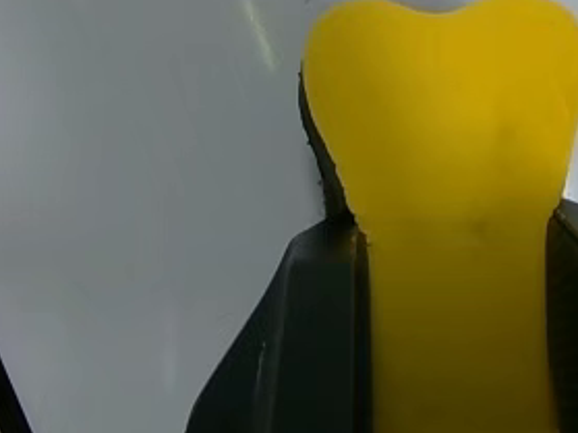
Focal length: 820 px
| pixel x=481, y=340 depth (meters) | 0.088 |
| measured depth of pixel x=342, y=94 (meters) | 0.088 |
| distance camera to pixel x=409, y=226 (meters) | 0.088 |
